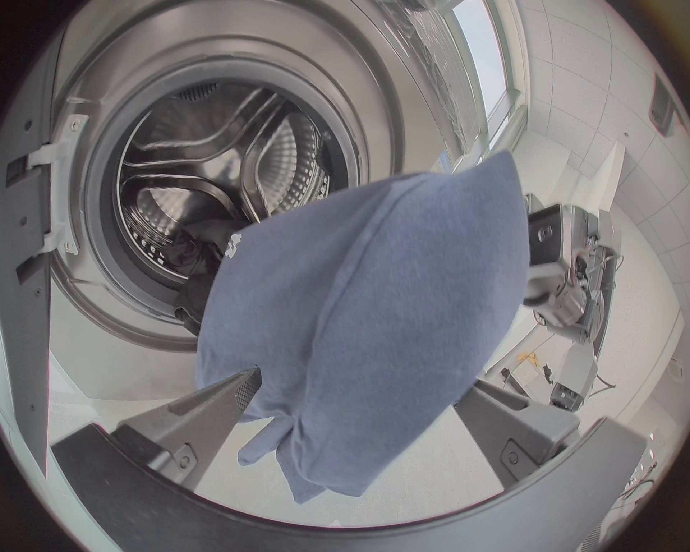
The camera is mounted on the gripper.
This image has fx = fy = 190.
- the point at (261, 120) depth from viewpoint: 31 centimetres.
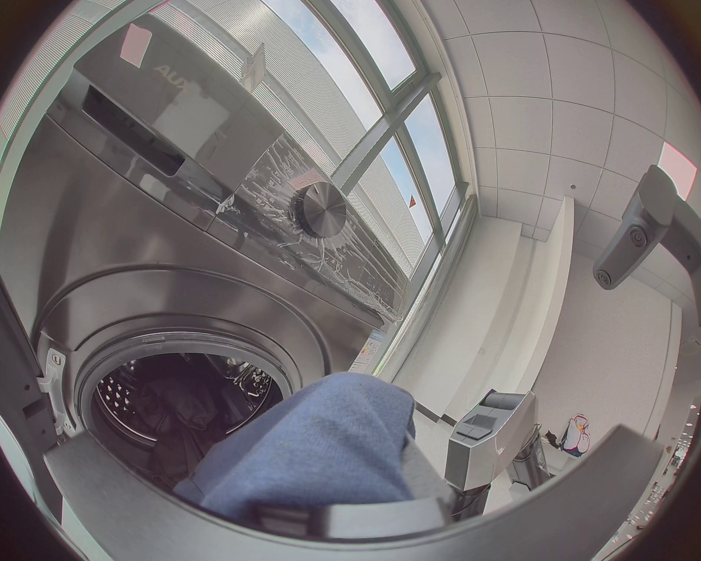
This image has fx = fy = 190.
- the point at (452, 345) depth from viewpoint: 207 centimetres.
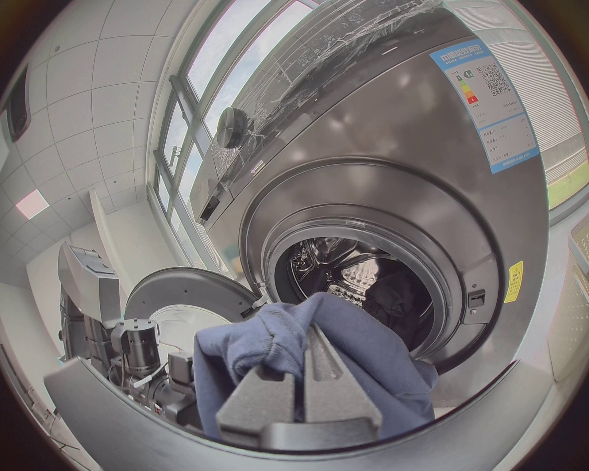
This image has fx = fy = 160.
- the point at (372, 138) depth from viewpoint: 12 centimetres.
